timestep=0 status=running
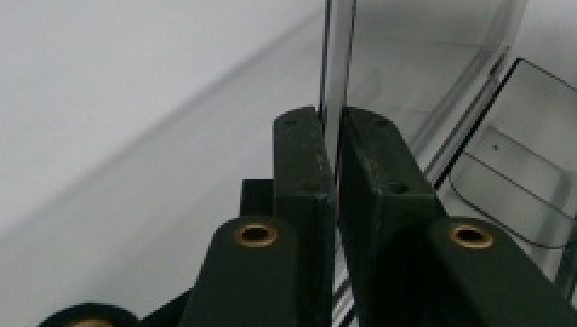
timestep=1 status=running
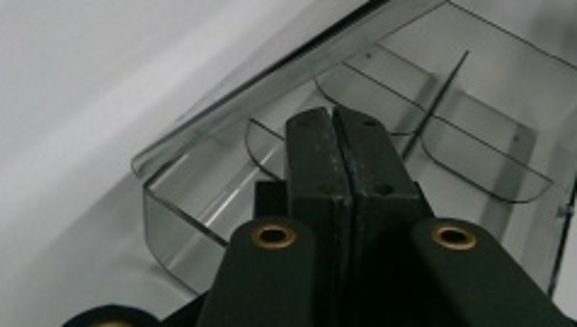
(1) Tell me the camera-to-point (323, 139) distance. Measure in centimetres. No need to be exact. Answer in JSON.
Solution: {"estimate_cm": 10}
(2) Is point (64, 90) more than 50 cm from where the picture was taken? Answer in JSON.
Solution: {"estimate": false}
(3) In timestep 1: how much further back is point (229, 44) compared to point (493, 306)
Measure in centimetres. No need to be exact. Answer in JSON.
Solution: {"estimate_cm": 21}
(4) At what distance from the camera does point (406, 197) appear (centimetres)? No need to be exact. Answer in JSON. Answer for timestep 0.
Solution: {"estimate_cm": 8}
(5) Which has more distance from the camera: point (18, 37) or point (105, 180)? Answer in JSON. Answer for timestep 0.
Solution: {"estimate": "point (18, 37)"}
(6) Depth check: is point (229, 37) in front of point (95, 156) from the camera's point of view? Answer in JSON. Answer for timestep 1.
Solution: {"estimate": false}
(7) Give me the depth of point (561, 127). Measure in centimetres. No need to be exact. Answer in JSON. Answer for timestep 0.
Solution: {"estimate_cm": 26}
